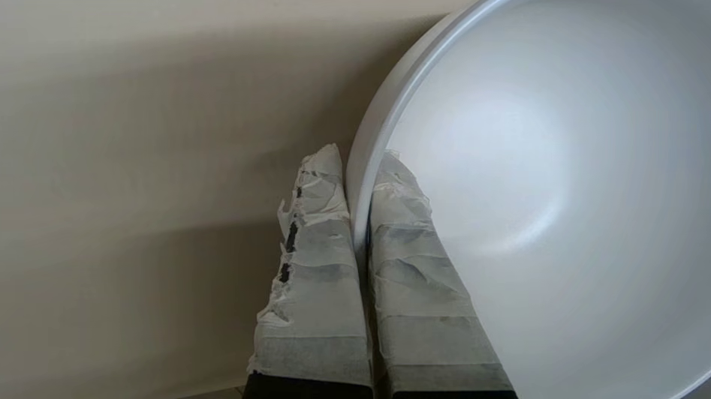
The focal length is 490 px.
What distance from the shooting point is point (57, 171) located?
6.71 inches

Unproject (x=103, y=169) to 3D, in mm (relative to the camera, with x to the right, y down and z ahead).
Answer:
(-95, -11, 174)

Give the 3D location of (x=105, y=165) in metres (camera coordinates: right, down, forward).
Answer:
(-0.094, -0.013, 0.174)

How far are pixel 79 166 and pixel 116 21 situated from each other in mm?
56

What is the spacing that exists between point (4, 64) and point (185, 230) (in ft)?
0.289

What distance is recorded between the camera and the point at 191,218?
189 mm

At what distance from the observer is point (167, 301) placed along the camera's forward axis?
0.185m

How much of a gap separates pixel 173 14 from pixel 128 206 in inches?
3.02

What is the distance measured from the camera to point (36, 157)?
0.550ft

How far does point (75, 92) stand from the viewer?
0.169 metres

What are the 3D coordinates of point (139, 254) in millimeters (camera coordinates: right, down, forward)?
(-91, 23, 197)

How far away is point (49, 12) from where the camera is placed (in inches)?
6.32

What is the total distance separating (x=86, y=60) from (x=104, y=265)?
0.267 ft

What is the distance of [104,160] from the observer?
174 millimetres

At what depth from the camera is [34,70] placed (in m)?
0.164

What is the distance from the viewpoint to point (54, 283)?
178 mm
